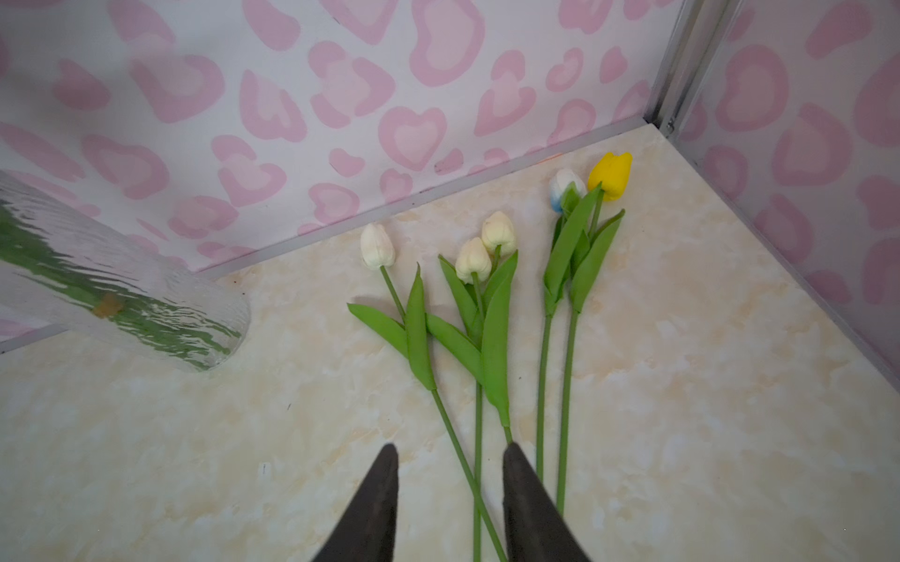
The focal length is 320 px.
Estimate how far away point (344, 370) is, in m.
0.294
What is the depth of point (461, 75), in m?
0.303
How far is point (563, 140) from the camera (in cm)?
39.5
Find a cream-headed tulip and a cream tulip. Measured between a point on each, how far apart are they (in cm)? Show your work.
Cream-headed tulip: pixel (473, 262), depth: about 28.3 cm
Cream tulip: pixel (498, 232), depth: about 29.5 cm
Offset in the image plane: about 3.6 cm
Depth offset = 29.5 - 28.3 = 1.2 cm
Straight-line distance = sqrt(offset in the image plane^2 + depth offset^2) = sqrt(3.6^2 + 1.2^2) = 3.8 cm
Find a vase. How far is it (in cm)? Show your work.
Position in the image: (79, 277)
Edges: (82, 331), (130, 239)
Span in the image = sqrt((130 - 82)^2 + (331 - 239)^2) = 104 px
Physical span: about 7.5 cm
Depth = focal length * physical span / span in the image = 320 * 7.5 / 104 = 23.1 cm
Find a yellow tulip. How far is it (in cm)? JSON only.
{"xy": [611, 172], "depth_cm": 29.8}
